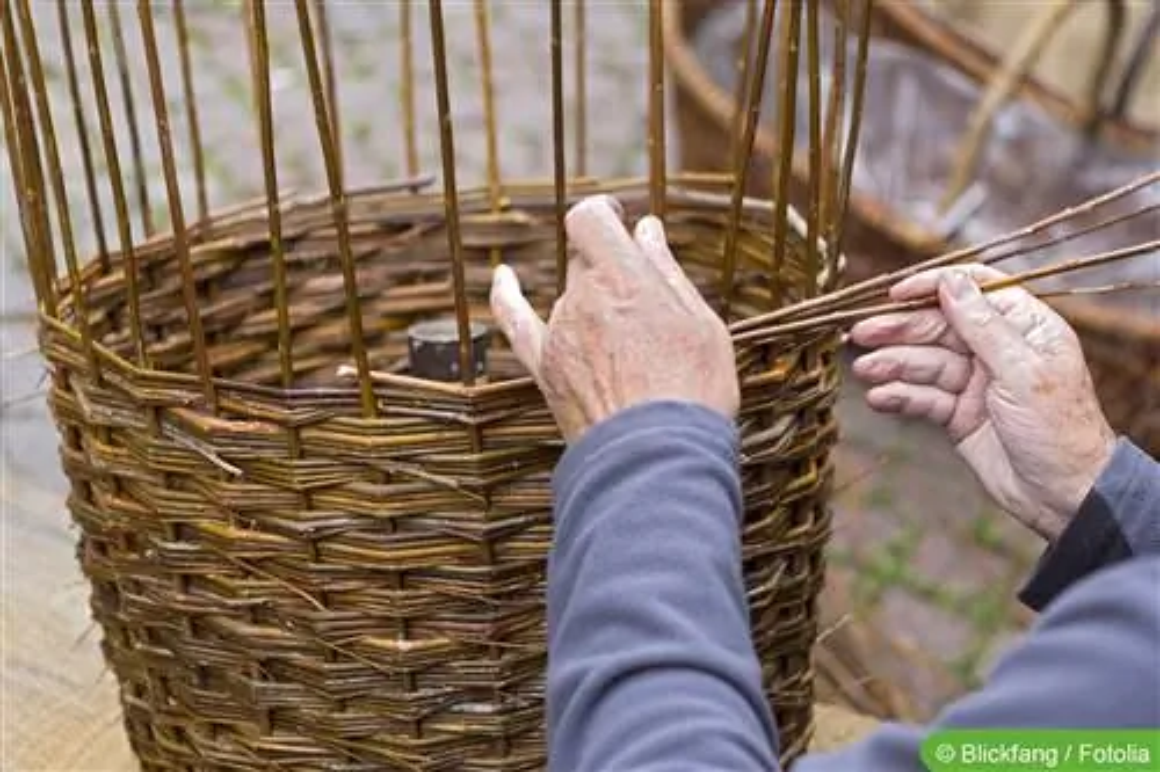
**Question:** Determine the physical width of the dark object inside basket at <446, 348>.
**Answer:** 5 cm

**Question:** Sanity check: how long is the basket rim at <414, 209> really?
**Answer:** 51 cm

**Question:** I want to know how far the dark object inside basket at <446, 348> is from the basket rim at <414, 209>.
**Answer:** 13 cm

